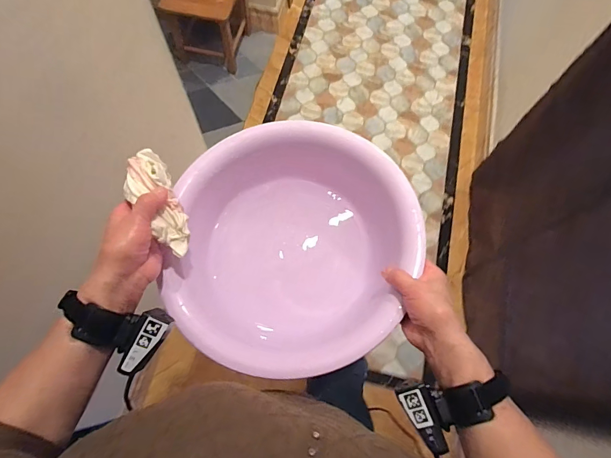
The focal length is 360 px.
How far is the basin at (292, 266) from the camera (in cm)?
52.6
